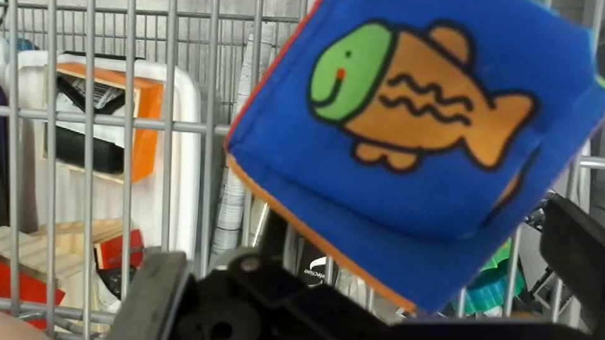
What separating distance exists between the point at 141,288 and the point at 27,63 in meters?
0.676

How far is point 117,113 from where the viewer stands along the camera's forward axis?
0.605 meters

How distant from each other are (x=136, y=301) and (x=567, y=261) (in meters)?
0.124

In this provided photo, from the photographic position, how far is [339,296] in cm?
9.3

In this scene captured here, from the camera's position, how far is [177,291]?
0.340ft

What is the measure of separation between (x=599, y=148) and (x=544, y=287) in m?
0.263

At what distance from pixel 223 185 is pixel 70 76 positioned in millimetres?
274

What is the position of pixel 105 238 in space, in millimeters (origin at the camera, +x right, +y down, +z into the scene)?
(-256, 90, 626)

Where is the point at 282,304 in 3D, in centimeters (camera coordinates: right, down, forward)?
(-0.4, 2.7, 9.1)

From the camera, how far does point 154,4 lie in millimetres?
990

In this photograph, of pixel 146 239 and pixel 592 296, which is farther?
pixel 146 239

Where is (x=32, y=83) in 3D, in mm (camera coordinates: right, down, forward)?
(-371, -119, 668)

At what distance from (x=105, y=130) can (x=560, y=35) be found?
1.890ft

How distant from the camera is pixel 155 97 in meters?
0.630

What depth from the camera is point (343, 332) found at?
0.269ft

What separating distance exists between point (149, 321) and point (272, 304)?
2.4cm

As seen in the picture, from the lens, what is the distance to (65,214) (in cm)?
71.6

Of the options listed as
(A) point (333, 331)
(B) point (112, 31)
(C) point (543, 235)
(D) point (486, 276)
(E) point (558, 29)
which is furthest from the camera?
(B) point (112, 31)

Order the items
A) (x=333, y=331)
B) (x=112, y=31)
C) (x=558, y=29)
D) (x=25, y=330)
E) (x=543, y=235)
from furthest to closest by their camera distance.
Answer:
(x=112, y=31), (x=25, y=330), (x=543, y=235), (x=558, y=29), (x=333, y=331)

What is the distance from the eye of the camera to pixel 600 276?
0.401 feet

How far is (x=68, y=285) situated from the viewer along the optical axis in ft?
1.791

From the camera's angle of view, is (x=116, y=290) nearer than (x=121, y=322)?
No

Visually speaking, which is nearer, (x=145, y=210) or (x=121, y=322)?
(x=121, y=322)
